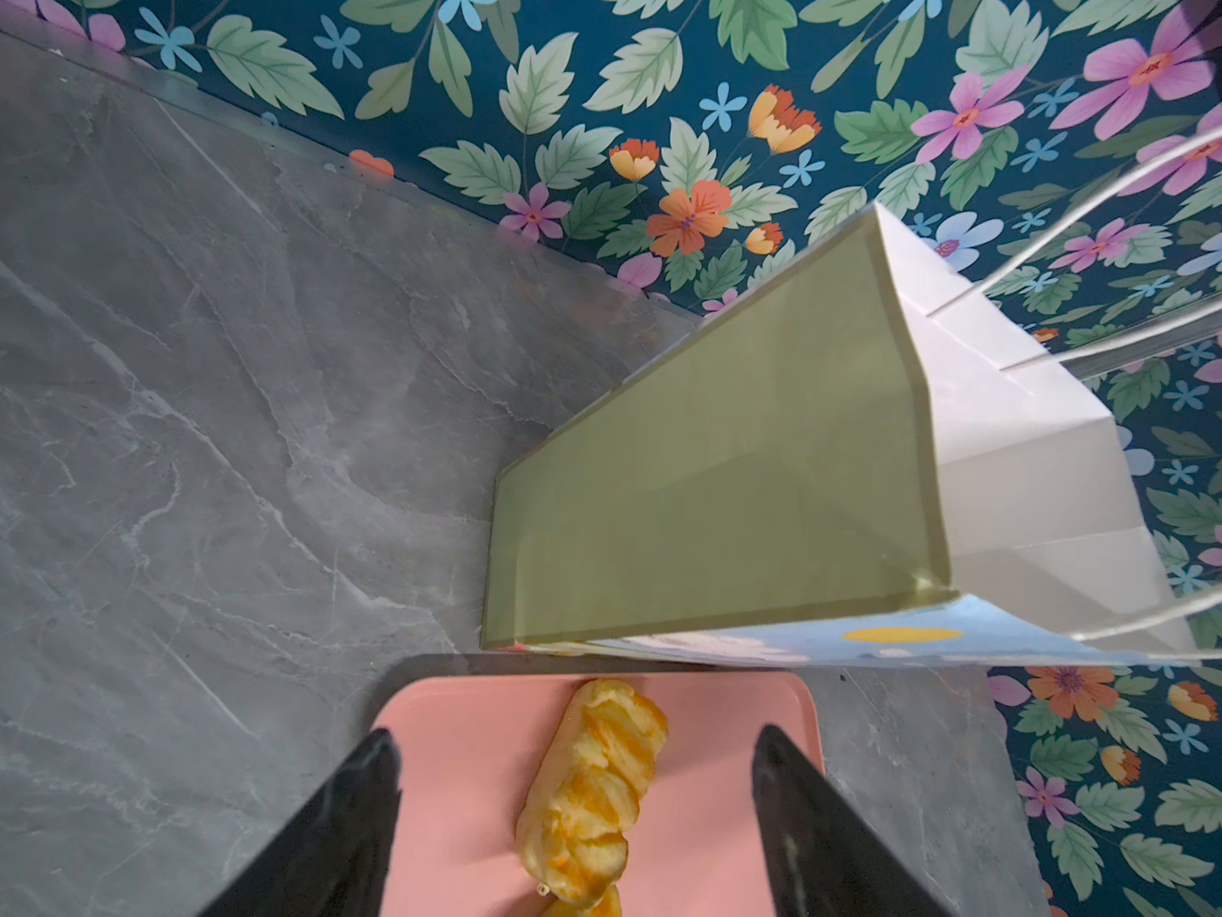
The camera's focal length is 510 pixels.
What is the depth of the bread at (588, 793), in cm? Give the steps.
Physical span ≈ 6.2 cm
Edge pixels: (537, 774), (639, 813)
Apparent span = √((639 - 537)² + (813 - 774)²) = 109 px
Distance = focal length · physical span / apparent span = 510 · 6.2 / 109 = 29.0 cm
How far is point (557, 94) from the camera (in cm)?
35.8
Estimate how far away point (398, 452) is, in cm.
32.8
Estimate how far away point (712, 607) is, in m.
0.17
